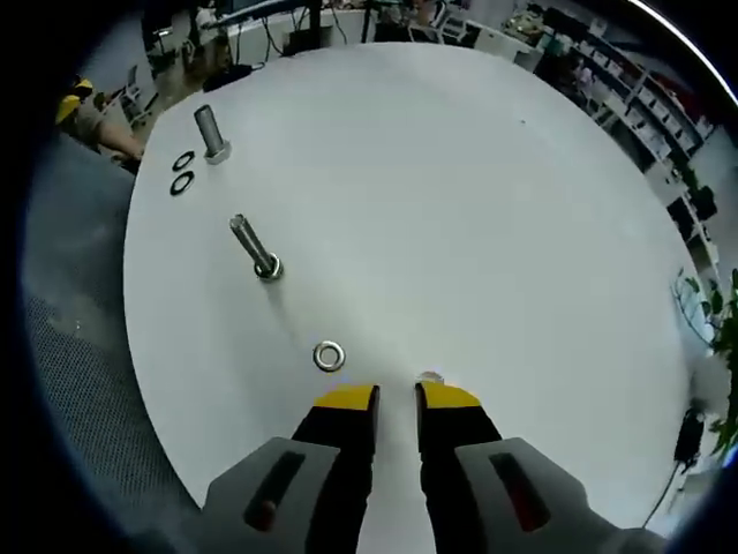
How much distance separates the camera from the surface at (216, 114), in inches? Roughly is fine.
Maybe 10 inches.
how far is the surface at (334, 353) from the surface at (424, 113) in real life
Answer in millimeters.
My estimate is 306 millimeters.
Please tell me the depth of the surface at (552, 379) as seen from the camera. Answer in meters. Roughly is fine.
It's roughly 0.15 meters from the lens.
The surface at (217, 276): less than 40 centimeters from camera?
Yep.
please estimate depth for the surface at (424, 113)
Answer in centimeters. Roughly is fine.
It's 27 centimeters away.
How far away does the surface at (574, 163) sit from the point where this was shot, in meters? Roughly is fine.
Depth: 0.30 meters.
